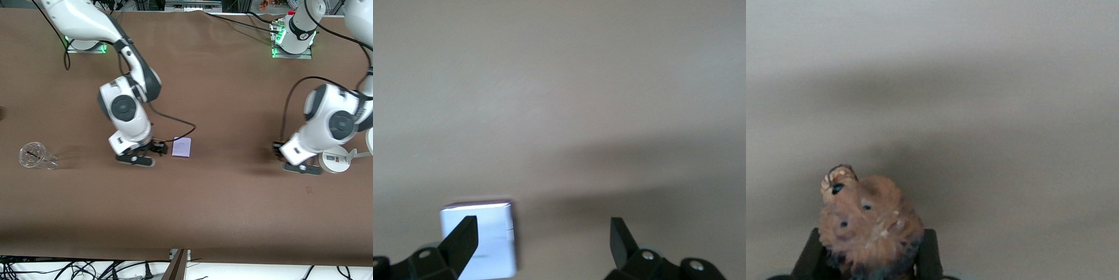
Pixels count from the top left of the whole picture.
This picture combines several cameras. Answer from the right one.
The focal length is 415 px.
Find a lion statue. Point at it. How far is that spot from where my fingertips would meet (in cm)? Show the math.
Where the fingertips would meet: at (872, 253), depth ≈ 16.4 cm
Lion statue: at (870, 234), depth ≈ 12.6 cm
Ahead = object depth - fingertip depth = 12.6 - 16.4 = -3.8 cm
Right of the fingertips ≈ 0.2 cm
Down from the fingertips ≈ -2.0 cm
Distance = √(ahead² + right² + down²) = √((-3.8)² + 0.2² + (-2.0)²) = 4.3 cm
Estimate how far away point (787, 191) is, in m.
0.29
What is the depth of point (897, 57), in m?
0.28
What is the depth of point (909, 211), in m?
0.14
